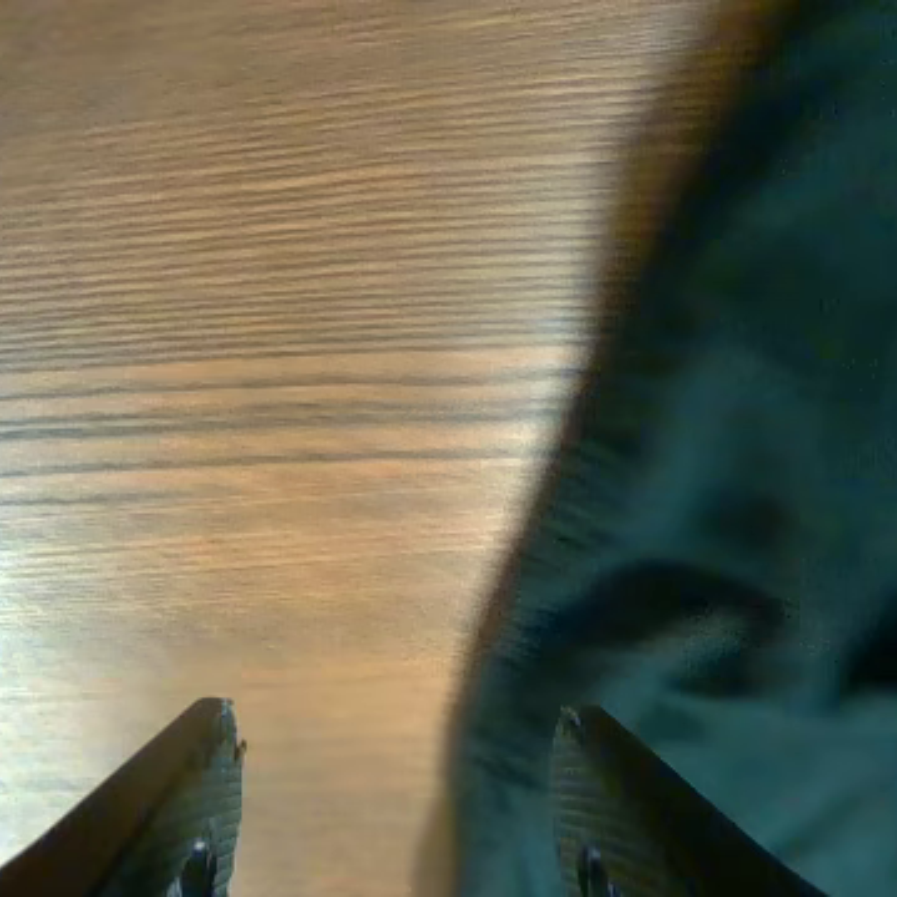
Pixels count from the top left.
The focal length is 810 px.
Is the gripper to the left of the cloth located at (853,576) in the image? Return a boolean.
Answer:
True
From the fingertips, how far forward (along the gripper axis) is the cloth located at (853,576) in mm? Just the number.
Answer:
89
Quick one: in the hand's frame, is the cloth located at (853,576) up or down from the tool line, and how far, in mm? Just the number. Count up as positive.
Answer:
-36
